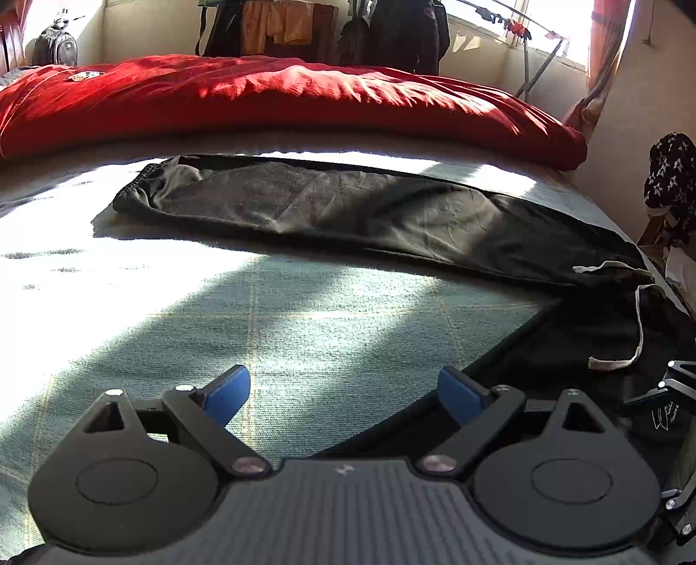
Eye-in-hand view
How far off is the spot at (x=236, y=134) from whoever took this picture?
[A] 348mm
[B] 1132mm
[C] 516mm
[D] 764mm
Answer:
C
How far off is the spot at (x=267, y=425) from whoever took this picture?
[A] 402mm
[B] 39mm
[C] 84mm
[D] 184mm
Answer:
D
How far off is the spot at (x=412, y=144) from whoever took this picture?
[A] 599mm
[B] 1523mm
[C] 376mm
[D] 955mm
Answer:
A
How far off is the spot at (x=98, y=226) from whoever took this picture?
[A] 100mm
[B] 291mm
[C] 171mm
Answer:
B
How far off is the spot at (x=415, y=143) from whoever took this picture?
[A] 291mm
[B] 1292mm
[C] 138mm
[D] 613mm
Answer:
D
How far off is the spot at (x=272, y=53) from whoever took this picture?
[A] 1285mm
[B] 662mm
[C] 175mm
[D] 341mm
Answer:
A
